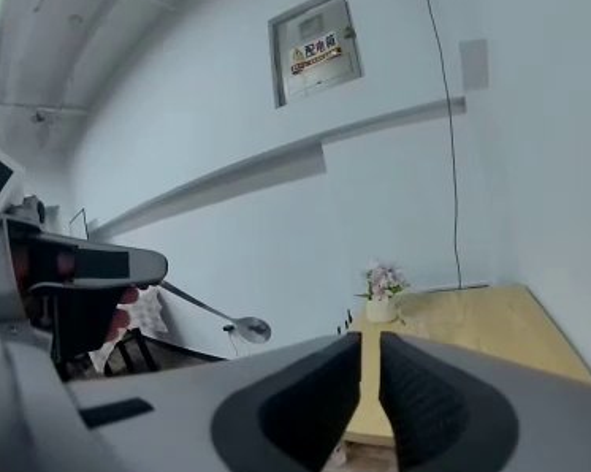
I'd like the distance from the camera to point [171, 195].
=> 1.942 meters
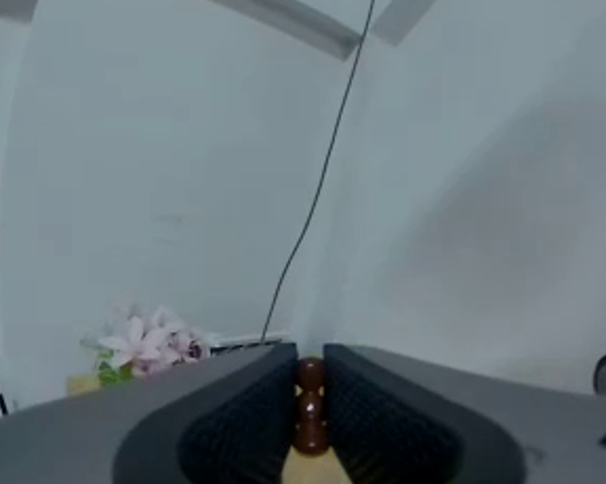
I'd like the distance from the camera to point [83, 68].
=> 0.415 meters
